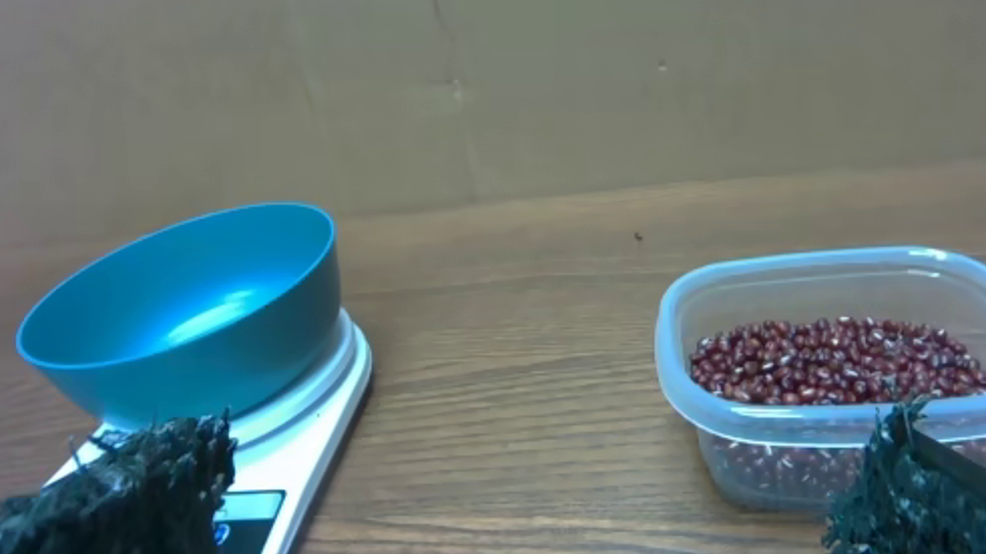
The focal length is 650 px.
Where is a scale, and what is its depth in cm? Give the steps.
Location: (294, 430)
Endpoints: (231, 422), (329, 468)
Apparent size = sqrt((329 - 231)**2 + (468 - 422)**2) = 108 px
True size ~ 5.7 cm
Distance = focal length * true size / apparent size = 650 * 5.7 / 108 = 34.3 cm
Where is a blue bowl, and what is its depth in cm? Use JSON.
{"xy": [141, 314], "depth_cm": 41.2}
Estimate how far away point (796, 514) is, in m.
0.284
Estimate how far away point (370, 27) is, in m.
0.594
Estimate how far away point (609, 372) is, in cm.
39.2
